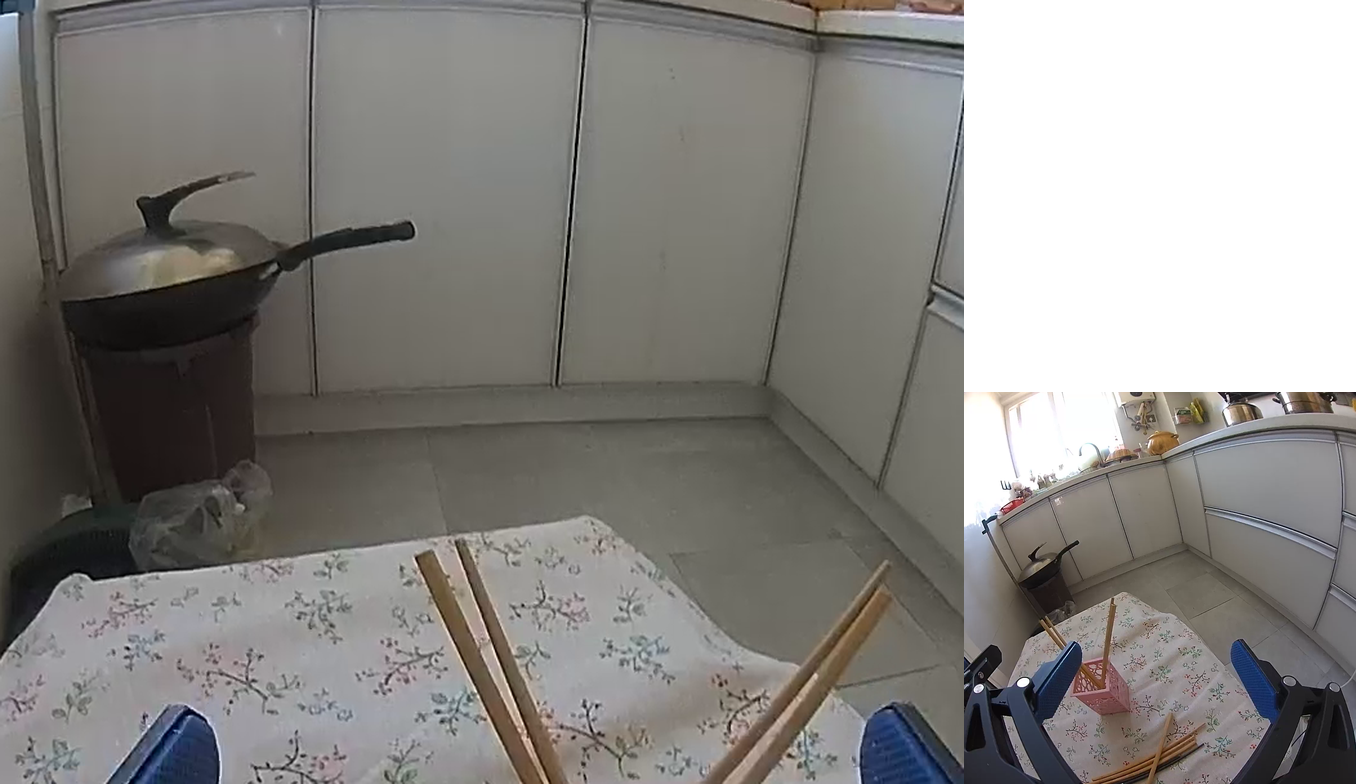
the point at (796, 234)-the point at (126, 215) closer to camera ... The point at (126, 215).
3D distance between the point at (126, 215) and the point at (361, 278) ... 0.4 m.
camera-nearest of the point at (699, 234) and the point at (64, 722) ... The point at (64, 722).
